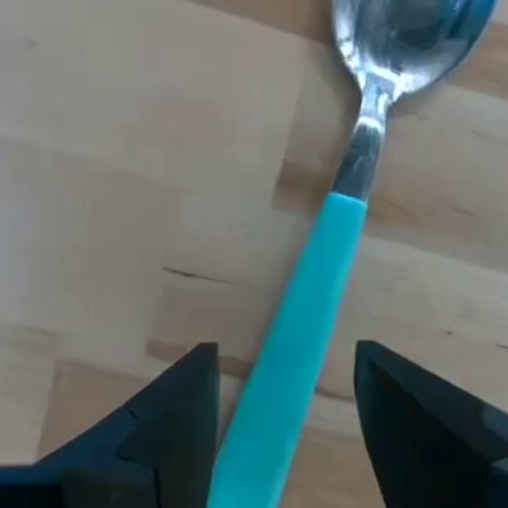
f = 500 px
Measured sideways from the fingers, the position of the spoon is 30 mm right.
Along the tool axis, the spoon sits beyond the tool tip by 43 mm.
Viewed through the wrist-mounted camera, the spoon is displaced vertically from the gripper's boresight by 68 mm up.
